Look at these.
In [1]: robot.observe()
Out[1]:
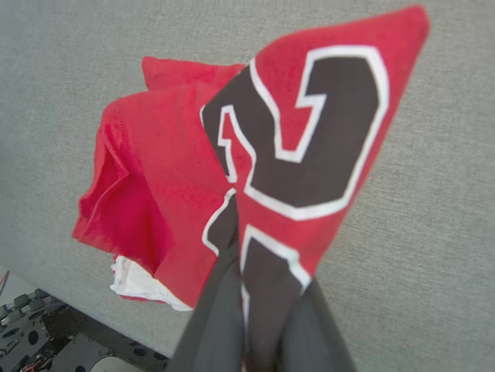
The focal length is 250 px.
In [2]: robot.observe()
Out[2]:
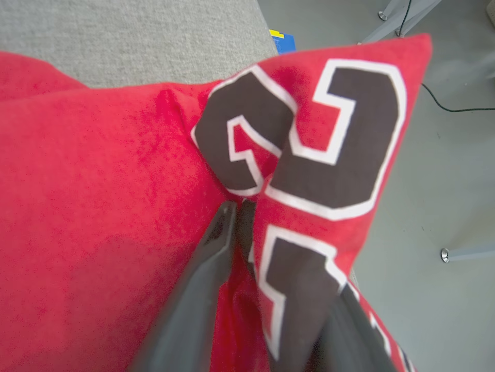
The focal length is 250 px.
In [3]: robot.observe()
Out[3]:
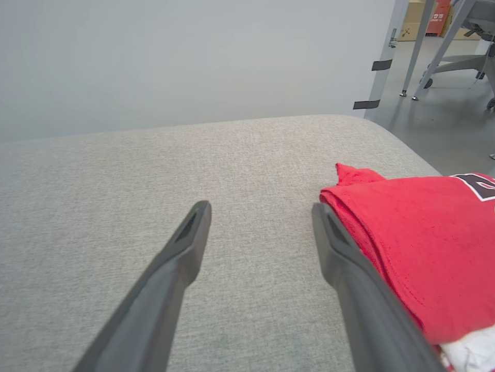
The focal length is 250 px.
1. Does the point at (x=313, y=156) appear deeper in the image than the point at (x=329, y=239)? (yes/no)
yes
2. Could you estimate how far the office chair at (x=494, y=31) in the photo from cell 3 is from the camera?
Estimated at 123.0 centimeters.
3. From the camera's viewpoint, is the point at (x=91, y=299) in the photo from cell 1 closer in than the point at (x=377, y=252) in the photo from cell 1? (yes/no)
no
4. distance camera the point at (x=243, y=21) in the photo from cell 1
Roughly 23.0 centimeters.
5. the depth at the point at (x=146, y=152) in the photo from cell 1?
That's 16.7 centimeters.
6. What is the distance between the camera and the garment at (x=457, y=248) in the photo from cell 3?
The depth is 17.5 centimeters.
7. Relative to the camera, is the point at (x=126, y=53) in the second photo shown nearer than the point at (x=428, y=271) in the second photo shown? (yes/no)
yes
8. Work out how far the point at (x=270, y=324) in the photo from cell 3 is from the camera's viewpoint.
Around 16.8 centimeters.
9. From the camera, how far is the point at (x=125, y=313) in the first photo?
The depth is 21.5 centimeters.
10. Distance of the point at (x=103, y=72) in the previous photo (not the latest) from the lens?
It's roughly 13.0 centimeters from the lens.
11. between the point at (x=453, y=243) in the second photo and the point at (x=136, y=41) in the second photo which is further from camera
The more distant is the point at (x=453, y=243) in the second photo.
